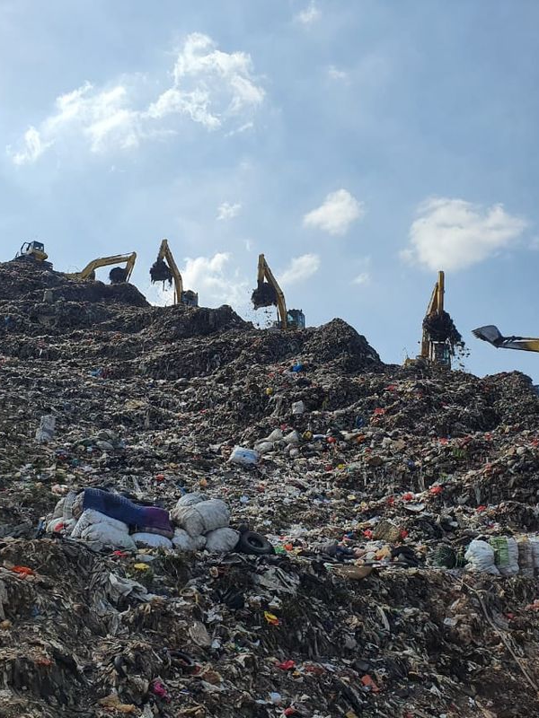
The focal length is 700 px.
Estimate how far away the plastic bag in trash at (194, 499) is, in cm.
730.5
